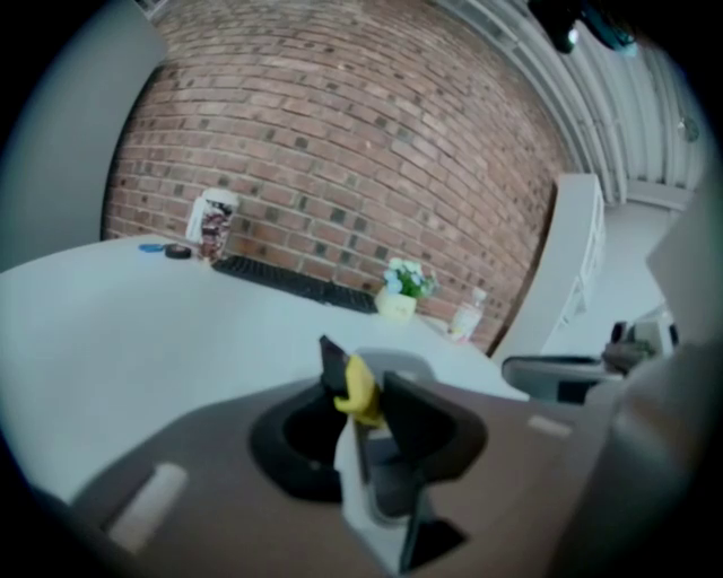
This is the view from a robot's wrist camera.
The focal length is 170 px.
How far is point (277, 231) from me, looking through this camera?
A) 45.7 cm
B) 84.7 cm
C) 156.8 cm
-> A)
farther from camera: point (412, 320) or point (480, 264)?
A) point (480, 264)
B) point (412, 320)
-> A)
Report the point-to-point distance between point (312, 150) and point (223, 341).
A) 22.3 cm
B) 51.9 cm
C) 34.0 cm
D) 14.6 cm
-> B)
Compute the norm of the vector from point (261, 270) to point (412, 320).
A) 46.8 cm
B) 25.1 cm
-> A)
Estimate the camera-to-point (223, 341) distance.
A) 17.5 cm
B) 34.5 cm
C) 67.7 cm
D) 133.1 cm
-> A)
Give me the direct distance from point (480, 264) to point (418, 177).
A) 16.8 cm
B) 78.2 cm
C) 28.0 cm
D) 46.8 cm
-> D)
